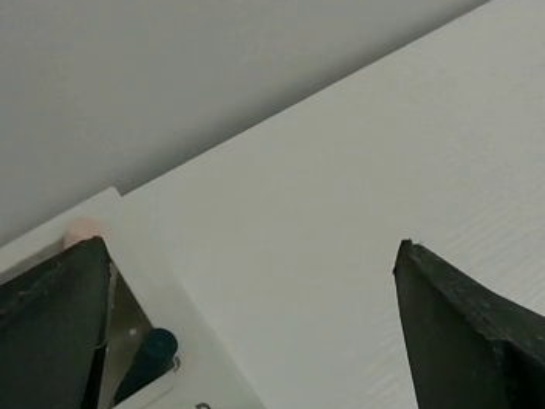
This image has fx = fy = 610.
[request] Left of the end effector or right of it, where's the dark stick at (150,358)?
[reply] left
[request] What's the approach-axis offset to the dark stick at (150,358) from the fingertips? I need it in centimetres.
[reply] ~0.9 cm
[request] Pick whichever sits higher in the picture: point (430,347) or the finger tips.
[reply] the finger tips
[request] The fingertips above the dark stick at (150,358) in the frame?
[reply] yes
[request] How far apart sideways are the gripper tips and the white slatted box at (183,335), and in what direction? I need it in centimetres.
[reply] 2.9 cm to the left
